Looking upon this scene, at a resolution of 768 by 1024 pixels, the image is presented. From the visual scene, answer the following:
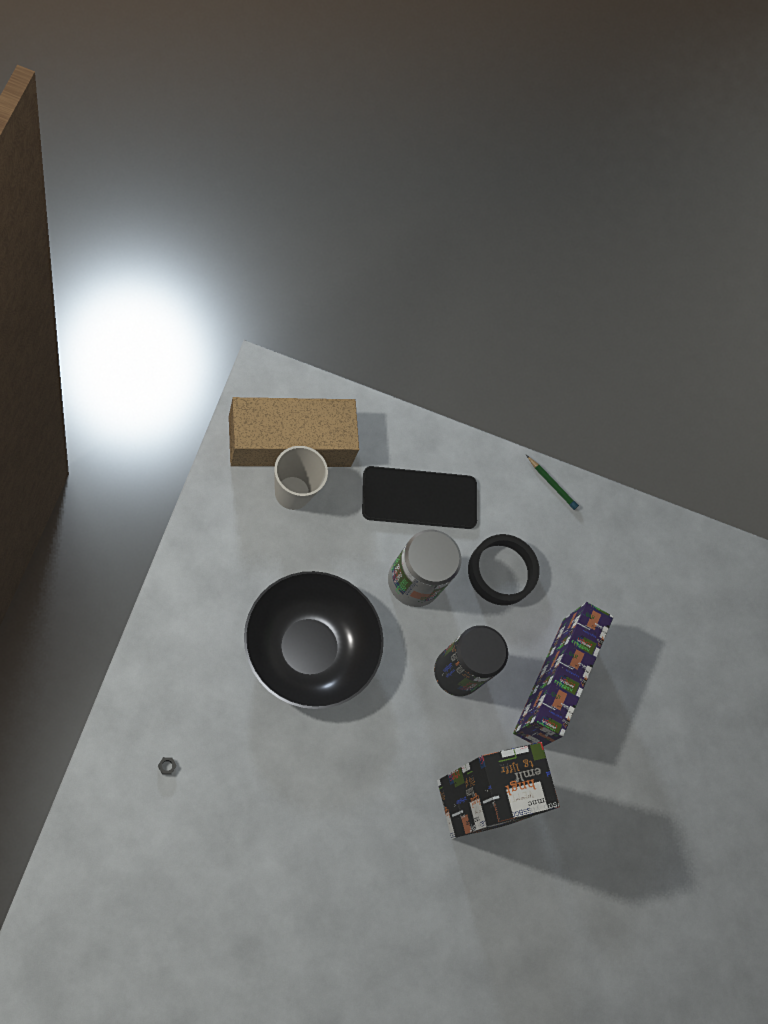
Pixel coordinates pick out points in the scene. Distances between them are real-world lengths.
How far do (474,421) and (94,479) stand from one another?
2.676 ft

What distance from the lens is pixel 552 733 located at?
5.064ft

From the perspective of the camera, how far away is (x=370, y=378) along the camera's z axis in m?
2.681

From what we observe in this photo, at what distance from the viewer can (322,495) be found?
1.676 meters

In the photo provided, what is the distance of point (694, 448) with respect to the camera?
9.148 feet

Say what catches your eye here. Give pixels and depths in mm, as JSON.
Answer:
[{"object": "cup", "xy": [299, 476], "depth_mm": 1669}]

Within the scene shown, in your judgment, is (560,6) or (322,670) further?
(560,6)

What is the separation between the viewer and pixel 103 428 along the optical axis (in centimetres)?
251.9

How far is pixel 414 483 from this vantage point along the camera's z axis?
1701mm

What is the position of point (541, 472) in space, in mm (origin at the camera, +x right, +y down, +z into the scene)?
(222, -56, 1747)

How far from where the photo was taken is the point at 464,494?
171.1 centimetres

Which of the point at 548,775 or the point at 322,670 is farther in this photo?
the point at 322,670

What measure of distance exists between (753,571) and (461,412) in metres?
1.038

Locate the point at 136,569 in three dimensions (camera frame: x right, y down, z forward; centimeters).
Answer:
(-48.5, 11.3, 243.5)

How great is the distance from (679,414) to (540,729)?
1432mm

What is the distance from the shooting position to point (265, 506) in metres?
1.654

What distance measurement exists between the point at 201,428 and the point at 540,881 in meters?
1.318

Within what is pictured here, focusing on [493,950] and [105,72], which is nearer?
[493,950]
